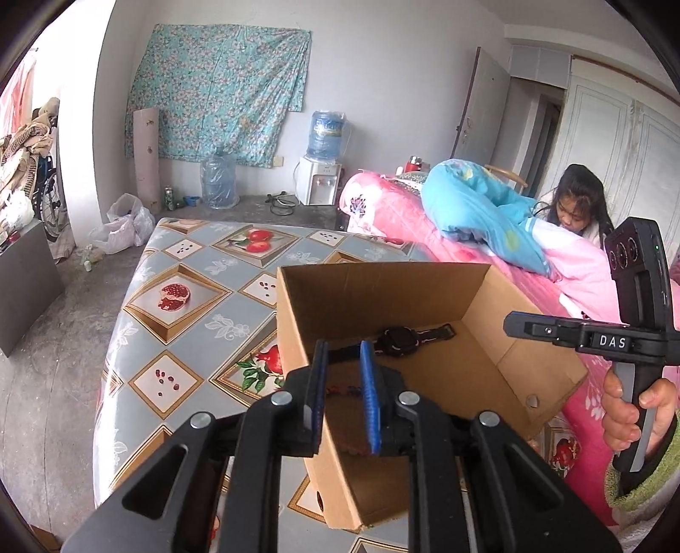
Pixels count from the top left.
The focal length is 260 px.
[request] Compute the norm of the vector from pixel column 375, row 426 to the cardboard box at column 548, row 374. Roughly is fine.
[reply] 12 inches
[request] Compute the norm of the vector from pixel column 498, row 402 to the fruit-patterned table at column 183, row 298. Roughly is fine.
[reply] 18 inches
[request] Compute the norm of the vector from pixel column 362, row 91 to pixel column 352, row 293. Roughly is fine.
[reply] 84 inches
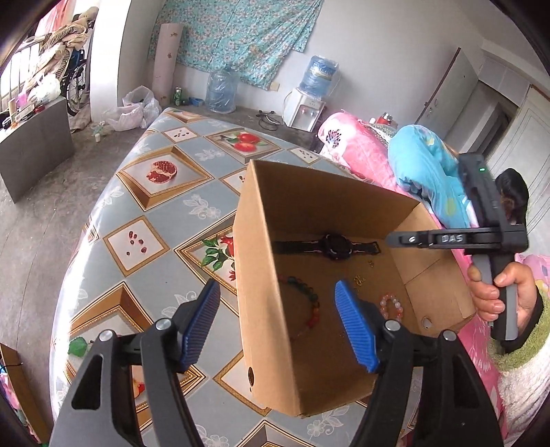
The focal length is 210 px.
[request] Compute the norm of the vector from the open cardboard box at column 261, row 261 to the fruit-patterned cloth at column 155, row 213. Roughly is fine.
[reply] 8 inches
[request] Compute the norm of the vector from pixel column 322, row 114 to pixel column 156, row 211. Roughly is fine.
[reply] 81 inches
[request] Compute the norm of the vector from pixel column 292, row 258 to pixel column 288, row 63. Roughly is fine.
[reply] 79 inches
